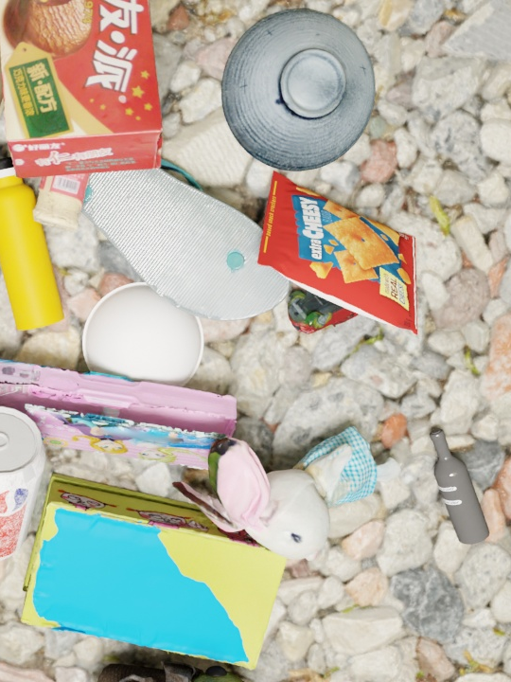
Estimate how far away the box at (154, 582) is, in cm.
78.8
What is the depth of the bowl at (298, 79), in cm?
73.2
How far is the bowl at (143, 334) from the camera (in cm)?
76.9
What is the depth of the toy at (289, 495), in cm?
76.3
